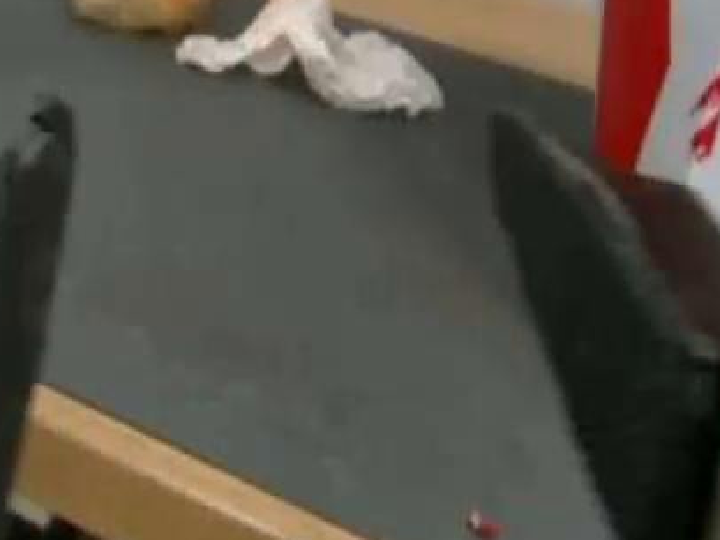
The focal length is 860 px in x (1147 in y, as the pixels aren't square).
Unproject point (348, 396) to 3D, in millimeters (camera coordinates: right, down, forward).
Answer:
(-5, 30, 279)

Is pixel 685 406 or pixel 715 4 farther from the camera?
pixel 715 4

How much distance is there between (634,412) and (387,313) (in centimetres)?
22.0

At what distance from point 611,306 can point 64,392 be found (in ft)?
0.611

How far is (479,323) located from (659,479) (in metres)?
0.232

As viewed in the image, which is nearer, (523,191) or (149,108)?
(523,191)

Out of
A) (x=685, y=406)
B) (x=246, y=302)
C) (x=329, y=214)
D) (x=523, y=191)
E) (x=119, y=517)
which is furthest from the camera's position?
(x=329, y=214)

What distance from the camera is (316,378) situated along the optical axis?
281mm

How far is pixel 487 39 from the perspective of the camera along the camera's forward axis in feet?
2.058

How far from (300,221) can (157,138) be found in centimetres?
7.8

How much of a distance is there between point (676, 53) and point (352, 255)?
0.131 metres

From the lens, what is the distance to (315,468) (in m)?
0.251

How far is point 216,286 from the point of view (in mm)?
306

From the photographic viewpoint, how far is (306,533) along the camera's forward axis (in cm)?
23.2

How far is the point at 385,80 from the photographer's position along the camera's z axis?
461mm

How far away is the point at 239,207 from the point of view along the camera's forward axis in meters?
0.352

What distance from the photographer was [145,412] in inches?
9.85

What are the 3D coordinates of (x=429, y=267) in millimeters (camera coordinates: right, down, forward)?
(26, -2, 351)

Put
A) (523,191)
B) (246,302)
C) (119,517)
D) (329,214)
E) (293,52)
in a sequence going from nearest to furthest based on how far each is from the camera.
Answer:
(523,191) < (119,517) < (246,302) < (329,214) < (293,52)

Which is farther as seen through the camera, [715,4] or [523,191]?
[715,4]

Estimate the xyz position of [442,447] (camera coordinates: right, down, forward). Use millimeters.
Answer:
(24, 40, 272)

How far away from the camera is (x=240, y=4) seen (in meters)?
0.568

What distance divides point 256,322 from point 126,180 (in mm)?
89
